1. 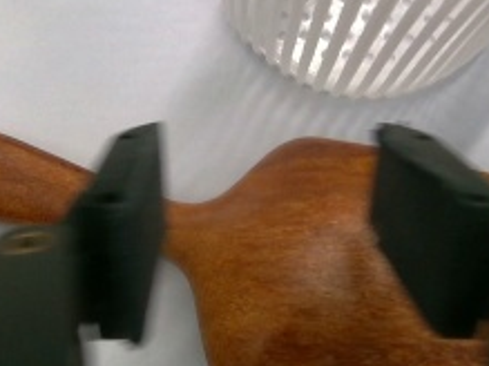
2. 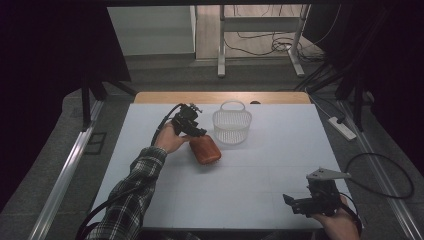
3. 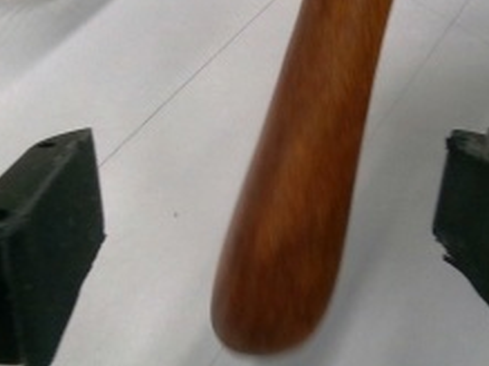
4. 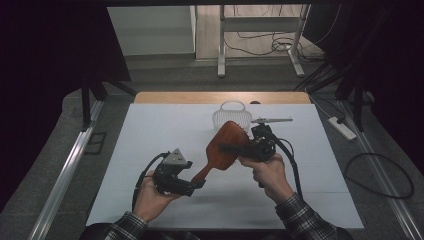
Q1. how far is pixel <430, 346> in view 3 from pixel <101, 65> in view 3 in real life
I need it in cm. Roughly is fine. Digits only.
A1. 20

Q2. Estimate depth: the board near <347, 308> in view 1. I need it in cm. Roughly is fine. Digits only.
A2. 12

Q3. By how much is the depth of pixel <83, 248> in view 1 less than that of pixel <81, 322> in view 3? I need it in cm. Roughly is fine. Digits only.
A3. 11

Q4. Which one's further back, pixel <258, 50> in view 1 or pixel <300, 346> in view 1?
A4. pixel <258, 50> in view 1

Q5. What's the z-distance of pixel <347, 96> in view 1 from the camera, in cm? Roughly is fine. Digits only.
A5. 18

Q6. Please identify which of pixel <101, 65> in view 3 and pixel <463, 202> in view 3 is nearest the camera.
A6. pixel <463, 202> in view 3

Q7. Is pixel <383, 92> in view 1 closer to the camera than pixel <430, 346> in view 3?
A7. yes

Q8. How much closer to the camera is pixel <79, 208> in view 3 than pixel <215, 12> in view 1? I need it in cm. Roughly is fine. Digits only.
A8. 9

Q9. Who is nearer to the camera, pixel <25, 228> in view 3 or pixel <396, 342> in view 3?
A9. pixel <25, 228> in view 3

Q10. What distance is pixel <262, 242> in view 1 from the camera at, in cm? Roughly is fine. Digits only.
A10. 13

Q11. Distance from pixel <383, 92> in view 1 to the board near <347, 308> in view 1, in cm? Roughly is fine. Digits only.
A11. 8

